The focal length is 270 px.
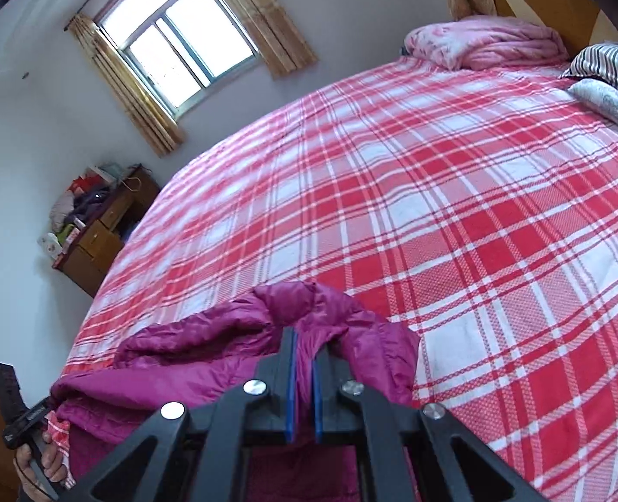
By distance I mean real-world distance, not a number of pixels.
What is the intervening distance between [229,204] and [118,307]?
382 millimetres

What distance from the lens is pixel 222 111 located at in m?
1.846

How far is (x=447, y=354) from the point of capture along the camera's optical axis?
164 mm

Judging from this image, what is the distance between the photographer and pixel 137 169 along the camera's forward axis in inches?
80.09

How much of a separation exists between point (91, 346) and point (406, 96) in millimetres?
1003

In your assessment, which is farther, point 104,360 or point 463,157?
point 104,360

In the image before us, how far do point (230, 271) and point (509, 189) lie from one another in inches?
14.85

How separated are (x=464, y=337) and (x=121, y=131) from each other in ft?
9.111

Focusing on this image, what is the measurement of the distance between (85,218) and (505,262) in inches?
89.71

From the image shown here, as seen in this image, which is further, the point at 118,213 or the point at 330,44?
the point at 118,213

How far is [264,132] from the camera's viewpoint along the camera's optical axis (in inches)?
34.94

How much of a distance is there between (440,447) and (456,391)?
0.125m

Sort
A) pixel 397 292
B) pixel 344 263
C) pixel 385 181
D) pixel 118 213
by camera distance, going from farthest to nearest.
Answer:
pixel 118 213, pixel 385 181, pixel 344 263, pixel 397 292

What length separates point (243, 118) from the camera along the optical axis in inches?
74.50

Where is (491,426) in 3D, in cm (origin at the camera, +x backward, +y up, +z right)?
(-11.1, -10.8, 11.8)

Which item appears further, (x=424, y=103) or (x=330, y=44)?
(x=330, y=44)

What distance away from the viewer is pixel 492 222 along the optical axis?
0.706 feet

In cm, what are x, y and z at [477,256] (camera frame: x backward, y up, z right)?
(-20.3, -0.2, 15.0)

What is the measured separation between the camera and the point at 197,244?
492 mm

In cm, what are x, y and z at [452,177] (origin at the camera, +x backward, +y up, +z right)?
(-28.4, 9.3, 17.5)

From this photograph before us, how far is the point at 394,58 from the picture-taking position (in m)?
1.468

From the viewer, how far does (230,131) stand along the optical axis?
6.427 feet

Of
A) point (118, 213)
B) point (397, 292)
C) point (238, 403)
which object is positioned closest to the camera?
point (238, 403)
